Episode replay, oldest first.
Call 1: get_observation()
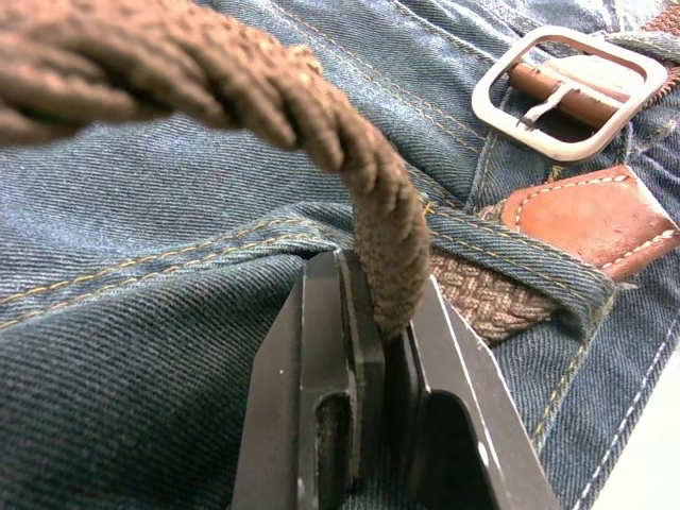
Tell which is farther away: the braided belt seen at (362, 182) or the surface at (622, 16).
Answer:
the surface at (622, 16)
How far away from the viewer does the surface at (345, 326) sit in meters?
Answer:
0.063m
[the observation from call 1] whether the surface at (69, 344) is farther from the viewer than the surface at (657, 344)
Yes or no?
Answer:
no
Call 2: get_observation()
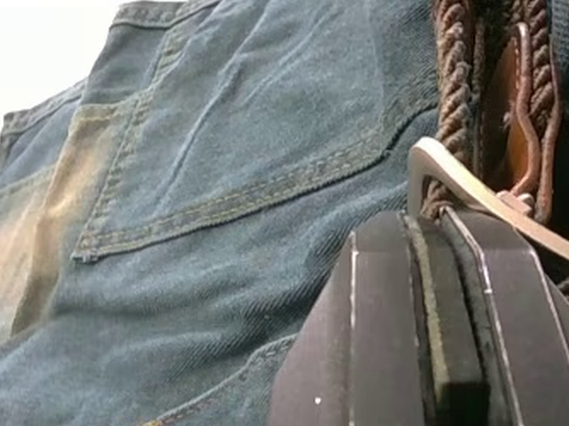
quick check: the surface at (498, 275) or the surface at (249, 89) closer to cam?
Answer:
the surface at (498, 275)
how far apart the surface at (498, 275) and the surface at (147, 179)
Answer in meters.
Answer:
0.255m
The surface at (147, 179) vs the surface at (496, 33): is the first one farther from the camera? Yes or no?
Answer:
yes
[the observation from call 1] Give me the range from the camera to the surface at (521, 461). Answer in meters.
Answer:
0.051m
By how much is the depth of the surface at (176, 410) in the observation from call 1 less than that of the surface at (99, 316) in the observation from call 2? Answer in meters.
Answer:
0.200m
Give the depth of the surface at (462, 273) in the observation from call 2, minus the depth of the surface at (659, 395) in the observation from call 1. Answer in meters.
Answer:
-0.034m
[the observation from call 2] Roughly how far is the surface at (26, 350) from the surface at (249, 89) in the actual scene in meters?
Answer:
0.148m
